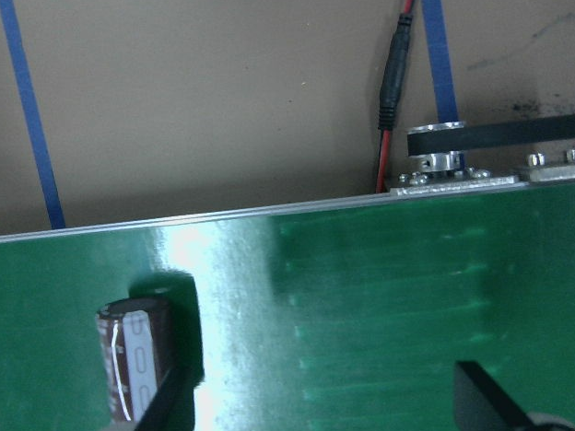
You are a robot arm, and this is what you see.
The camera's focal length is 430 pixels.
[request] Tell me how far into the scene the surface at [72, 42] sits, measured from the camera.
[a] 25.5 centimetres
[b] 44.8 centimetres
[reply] a
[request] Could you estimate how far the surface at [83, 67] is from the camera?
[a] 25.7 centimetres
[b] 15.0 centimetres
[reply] a
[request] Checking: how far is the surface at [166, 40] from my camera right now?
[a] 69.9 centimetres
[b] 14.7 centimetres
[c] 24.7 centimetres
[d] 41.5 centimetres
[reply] c
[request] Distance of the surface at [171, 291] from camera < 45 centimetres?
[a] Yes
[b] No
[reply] a
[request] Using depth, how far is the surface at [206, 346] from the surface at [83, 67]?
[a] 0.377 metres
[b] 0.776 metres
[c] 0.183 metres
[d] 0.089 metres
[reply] c
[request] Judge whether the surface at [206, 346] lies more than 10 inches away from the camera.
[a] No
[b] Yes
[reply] a
